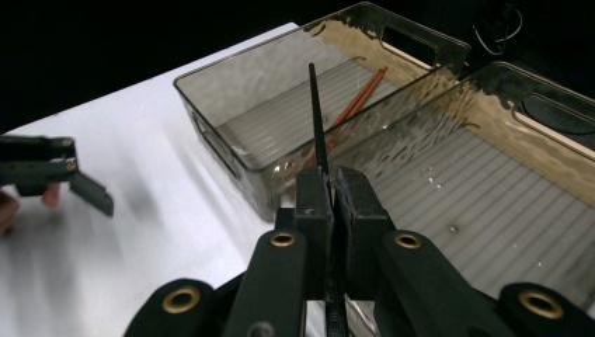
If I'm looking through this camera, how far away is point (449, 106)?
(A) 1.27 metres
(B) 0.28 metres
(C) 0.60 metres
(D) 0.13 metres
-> (B) 0.28 metres
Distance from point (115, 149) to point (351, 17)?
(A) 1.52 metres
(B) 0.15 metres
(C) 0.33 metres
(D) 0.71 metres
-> (C) 0.33 metres
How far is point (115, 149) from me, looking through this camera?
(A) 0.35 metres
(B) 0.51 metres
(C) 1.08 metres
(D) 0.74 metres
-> (A) 0.35 metres
